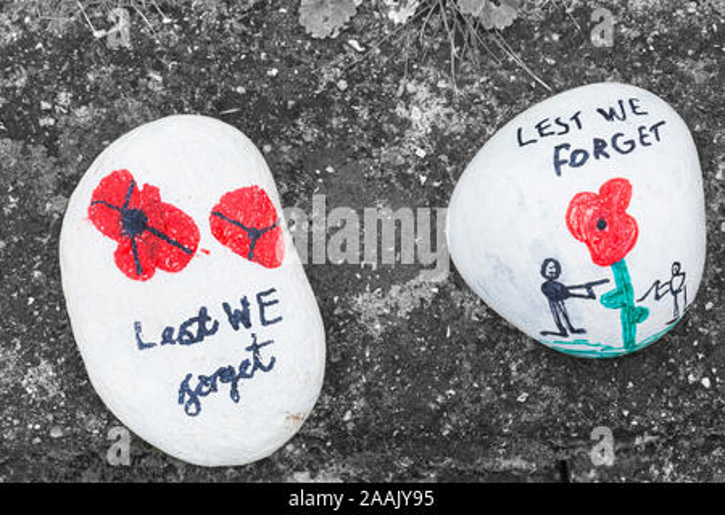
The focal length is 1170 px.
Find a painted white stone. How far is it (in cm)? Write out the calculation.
Location: (182, 293)
Endpoints: (144, 126), (237, 464)
Apparent span = sqrt((237 - 144)^2 + (464 - 126)^2) = 351 px
Physical span ≈ 9.8 cm
Distance = focal length * physical span / apparent span = 1170 * 9.8 / 351 = 32.7 cm
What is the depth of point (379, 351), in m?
0.349
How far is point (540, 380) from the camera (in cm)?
34.9
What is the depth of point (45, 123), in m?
0.346
